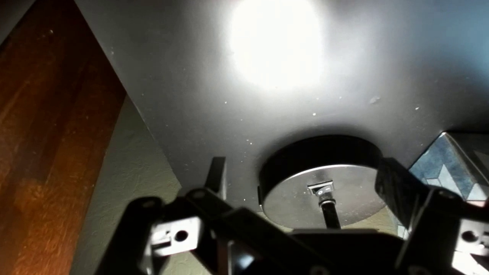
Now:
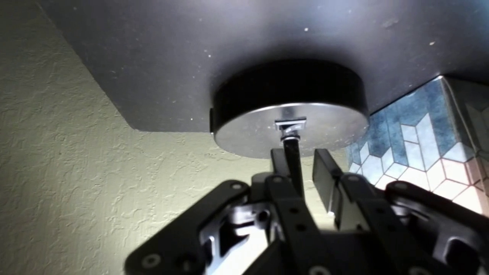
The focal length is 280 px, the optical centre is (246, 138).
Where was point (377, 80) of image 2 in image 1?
[389, 144]
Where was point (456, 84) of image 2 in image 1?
[460, 137]
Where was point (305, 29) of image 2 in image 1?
[313, 114]
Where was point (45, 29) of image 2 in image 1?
[134, 151]
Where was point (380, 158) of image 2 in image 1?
hidden
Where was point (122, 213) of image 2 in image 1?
out of view
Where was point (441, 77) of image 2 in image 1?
[444, 133]
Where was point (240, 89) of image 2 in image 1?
[276, 165]
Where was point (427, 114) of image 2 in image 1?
[443, 165]
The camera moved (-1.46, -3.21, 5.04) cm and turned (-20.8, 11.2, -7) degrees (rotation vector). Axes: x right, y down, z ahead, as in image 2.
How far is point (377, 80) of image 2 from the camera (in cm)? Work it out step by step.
Same point in image 1: (389, 144)
Lens distortion: small
Without the rotation = (389, 144) rotated by (20.8, -11.2, 7) degrees = (335, 56)
Parallax in x = 335 − 377 = -42 px
Pixels from centre = 335 − 246 = 89 px
Depth = (focal length × move right − pixels from centre × move ahead) / parallax = (280 × (-1.46) − 89 × 5.04) / (-42) = (-408.8 − 448.56) / (-42) = -857.36 / (-42) = 20.4 cm
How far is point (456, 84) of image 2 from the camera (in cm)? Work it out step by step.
Same point in image 1: (460, 137)
Lens distortion: small
Without the rotation = (460, 137) rotated by (20.8, -11.2, 7) degrees = (396, 59)
Parallax in x = 396 − 456 = -60 px
Pixels from centre = 396 − 246 = 150 px
Depth = (focal length × move right − pixels from centre × move ahead) / parallax = (280 × (-1.46) − 150 × 5.04) / (-60) = (-408.8 − 756) / (-60) = -1164.8 / (-60) = 19.4 cm
